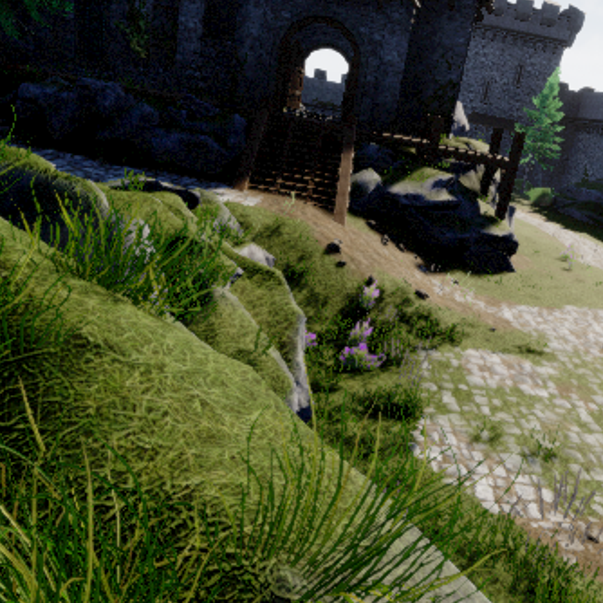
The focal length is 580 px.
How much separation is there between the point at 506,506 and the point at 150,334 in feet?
21.3

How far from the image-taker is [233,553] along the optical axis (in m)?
2.24

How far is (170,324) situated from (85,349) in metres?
1.06

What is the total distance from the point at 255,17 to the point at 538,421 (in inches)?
704

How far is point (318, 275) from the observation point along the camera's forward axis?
14.1 meters

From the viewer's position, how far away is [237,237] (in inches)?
490

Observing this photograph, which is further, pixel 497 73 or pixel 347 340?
pixel 497 73

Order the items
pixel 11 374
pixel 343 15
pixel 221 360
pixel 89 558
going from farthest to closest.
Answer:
1. pixel 343 15
2. pixel 221 360
3. pixel 11 374
4. pixel 89 558

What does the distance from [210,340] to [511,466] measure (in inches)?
200

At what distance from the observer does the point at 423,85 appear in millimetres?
24507

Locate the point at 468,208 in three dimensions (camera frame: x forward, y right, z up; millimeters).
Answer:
(19843, 5962, 3325)

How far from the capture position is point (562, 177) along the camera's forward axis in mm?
58367

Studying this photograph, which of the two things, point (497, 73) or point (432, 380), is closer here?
point (432, 380)

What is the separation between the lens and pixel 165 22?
24487mm

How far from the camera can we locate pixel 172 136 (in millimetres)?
18129

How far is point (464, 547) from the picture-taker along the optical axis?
7.04 meters

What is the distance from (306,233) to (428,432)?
7.13m

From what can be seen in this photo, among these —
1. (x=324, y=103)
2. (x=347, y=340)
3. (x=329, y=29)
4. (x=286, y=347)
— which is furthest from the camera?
(x=324, y=103)

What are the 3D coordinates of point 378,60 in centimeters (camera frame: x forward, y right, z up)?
(2157, 298, 921)

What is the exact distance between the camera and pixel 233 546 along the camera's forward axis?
2261 mm

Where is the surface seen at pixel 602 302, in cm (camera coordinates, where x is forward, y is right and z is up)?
(1886, 1039, -1)

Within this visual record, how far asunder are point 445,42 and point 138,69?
1301 centimetres
